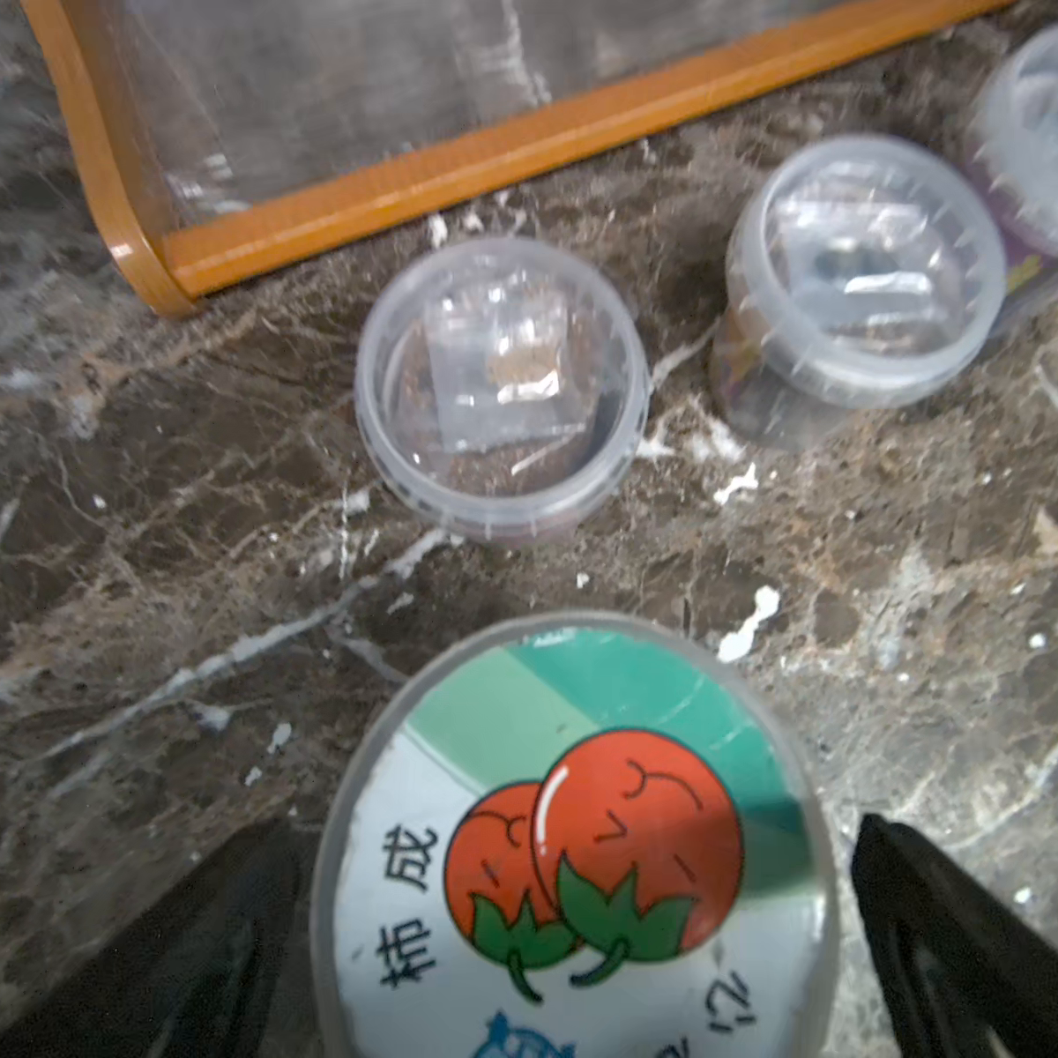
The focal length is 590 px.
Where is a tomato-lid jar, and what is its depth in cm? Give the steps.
Location: (577, 890)
Edges: (324, 835), (826, 835)
Span in the image = 826 − 324 = 502 px
Physical span ≈ 8.0 cm
Distance = focal length × physical span / span in the image = 590 × 8.0 / 502 = 9.4 cm
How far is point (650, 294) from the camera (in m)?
0.220
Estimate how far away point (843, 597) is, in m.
0.194
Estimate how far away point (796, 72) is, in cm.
22.6
